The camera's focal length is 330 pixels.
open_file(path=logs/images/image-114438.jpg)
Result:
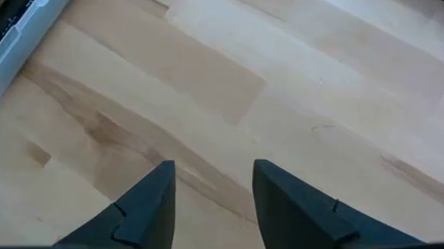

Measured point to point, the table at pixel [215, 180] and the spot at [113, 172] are 0.069 m apart.
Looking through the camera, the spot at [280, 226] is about 0.086 m away.
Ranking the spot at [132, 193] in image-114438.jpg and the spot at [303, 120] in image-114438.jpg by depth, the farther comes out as the spot at [303, 120] in image-114438.jpg.
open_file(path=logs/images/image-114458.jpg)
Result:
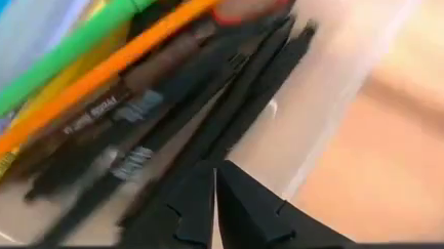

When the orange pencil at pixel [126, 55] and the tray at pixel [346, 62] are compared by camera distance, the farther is the tray.
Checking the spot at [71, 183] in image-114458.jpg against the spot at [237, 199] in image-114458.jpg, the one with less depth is the spot at [237, 199] in image-114458.jpg.
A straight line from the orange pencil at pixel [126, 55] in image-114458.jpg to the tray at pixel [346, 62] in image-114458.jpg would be 0.115 m long.
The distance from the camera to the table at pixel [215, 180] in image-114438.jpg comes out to 0.225 m.
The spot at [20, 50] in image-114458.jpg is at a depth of 0.155 m.
